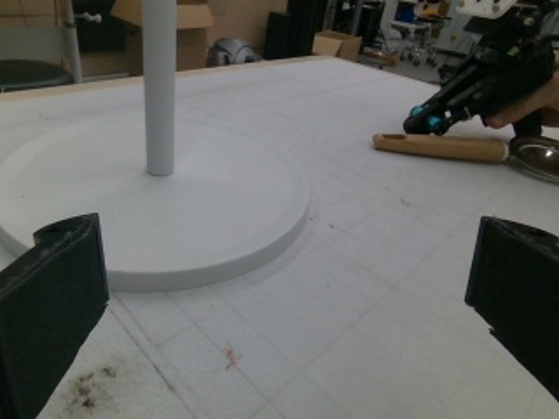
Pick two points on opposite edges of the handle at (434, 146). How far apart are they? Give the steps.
Actual size ≈ 12.8 cm
Opposite edges: (372, 141), (506, 152)
Size in the image = √((506 − 372)² + (152 − 141)²) = 134 px
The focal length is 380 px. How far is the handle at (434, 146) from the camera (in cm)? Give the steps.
Distance = focal length × actual size ÷ size in the image = 380 × 12.8 ÷ 134 = 36.3 cm
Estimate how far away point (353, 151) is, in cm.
36.8
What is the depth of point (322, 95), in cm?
52.5
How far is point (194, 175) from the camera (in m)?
0.271
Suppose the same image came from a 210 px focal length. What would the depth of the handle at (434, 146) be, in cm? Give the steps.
Distance = focal length × actual size ÷ size in the image = 210 × 12.8 ÷ 134 = 20.1 cm
